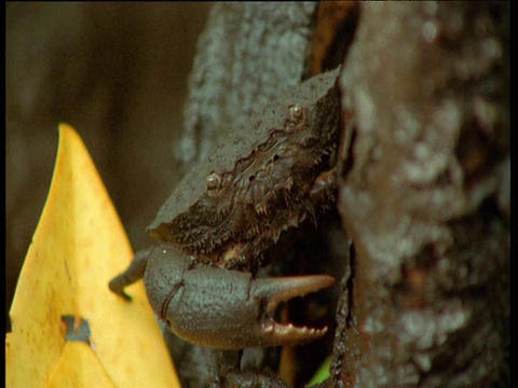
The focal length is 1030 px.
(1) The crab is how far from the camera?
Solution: 6.2 inches
